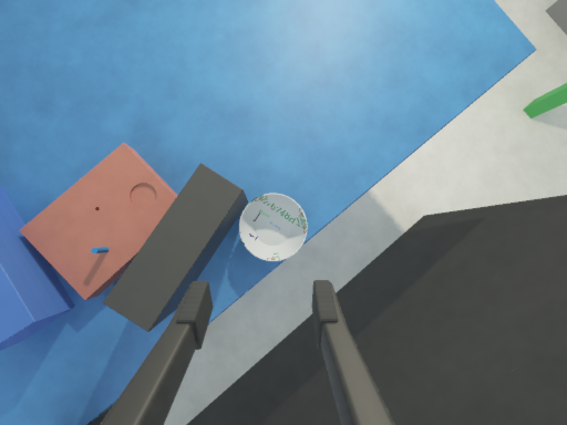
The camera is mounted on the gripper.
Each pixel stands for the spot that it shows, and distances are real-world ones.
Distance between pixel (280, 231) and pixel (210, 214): 12.9 cm
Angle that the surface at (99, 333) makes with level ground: 0°
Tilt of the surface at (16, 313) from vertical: 90°
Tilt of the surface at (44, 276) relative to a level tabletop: 90°
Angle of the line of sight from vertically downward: 7°
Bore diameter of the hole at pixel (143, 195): 3.6 cm
